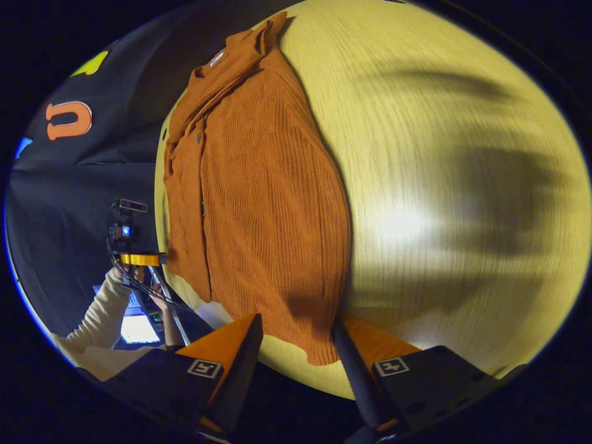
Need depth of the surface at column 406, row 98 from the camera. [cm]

8.8

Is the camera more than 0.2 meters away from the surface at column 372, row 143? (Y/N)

N.

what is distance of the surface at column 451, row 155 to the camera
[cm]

7.8

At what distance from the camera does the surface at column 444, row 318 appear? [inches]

3.2

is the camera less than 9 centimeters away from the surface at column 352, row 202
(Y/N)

N.

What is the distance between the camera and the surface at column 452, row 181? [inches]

3.1

